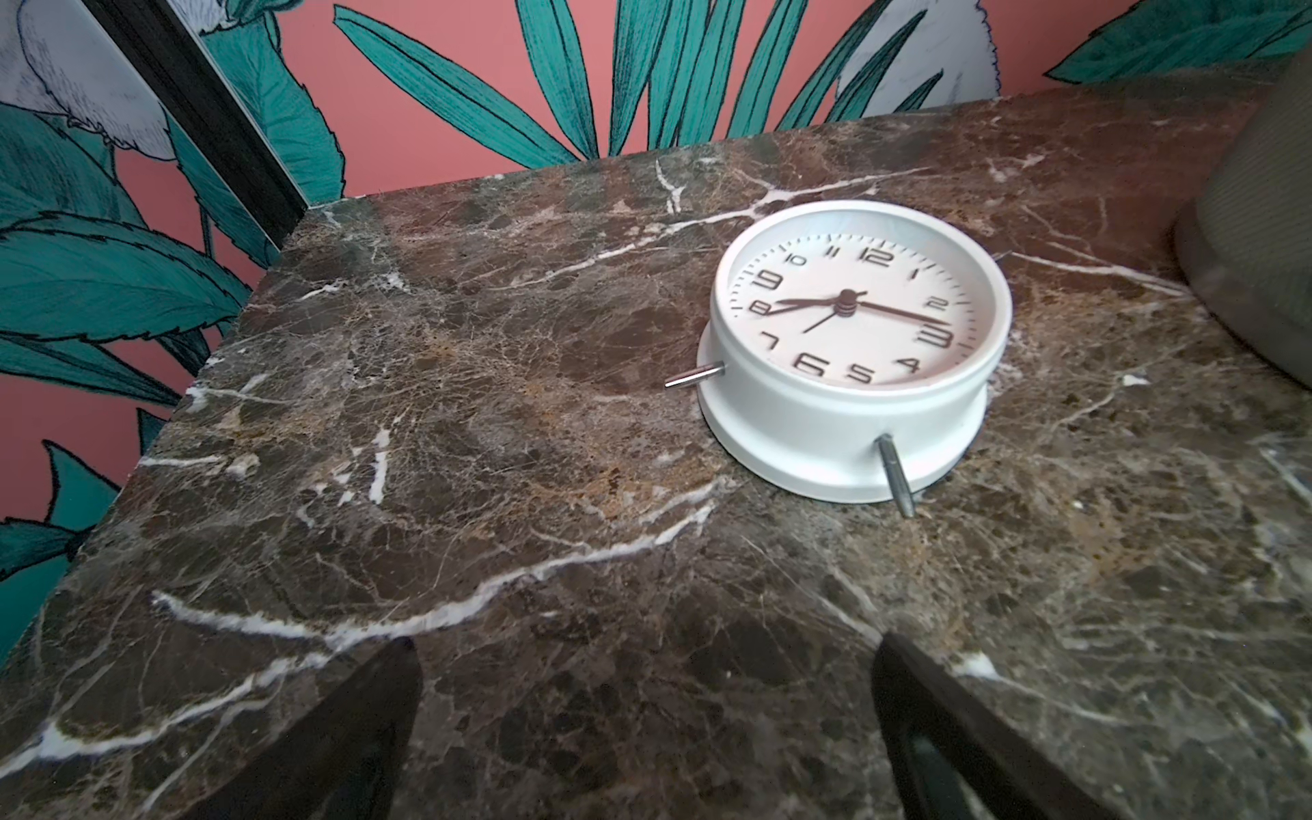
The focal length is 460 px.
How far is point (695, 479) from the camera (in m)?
0.189
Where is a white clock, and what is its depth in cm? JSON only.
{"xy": [854, 337], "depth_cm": 16.7}
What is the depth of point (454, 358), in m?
0.249
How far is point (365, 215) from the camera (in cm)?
35.1
